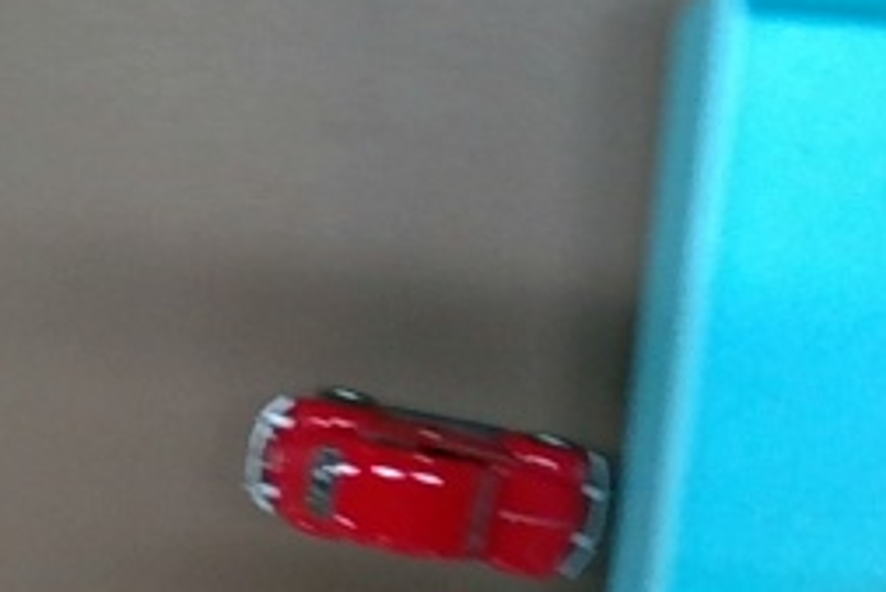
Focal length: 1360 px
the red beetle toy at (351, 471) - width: 5 centimetres
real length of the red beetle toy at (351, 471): 12 centimetres
